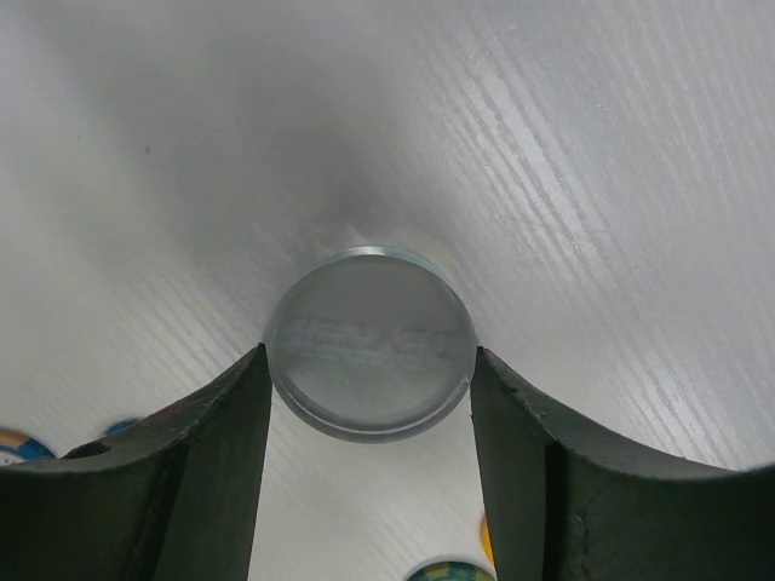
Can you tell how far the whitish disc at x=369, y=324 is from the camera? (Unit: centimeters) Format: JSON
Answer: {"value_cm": 14.1}
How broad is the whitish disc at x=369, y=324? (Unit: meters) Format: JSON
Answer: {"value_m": 0.063}
